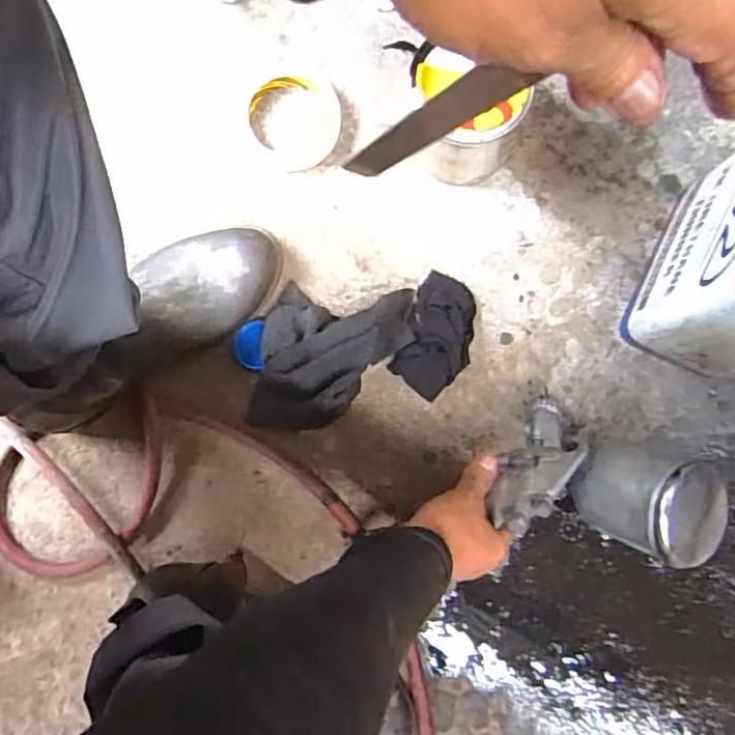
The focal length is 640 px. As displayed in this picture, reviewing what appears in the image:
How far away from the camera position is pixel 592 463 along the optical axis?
0.506 meters

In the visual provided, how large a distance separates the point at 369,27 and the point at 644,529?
20.37 inches

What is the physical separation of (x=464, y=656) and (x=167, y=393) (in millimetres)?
351

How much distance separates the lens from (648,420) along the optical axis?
576mm

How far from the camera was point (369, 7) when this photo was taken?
0.622m

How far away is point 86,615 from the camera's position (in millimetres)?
583

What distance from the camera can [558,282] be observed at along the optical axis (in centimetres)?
59.2

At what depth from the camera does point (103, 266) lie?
37.5cm

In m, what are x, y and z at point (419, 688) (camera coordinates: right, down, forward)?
(0.045, 0.274, 0.560)

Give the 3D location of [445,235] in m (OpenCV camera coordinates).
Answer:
(0.074, -0.125, 0.602)

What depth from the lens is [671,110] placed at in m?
0.593

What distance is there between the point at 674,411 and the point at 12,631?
0.623 metres

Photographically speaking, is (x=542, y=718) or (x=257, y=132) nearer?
(x=542, y=718)

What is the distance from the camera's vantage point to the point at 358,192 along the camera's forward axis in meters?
0.606

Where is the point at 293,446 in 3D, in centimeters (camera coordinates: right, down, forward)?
(-6.7, 7.1, 59.0)

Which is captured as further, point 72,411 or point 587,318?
point 587,318

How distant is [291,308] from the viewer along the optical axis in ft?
1.972

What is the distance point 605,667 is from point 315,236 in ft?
1.513

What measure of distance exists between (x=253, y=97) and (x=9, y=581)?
1.642ft

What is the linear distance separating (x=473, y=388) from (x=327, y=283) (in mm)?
168

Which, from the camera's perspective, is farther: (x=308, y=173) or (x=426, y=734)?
(x=308, y=173)
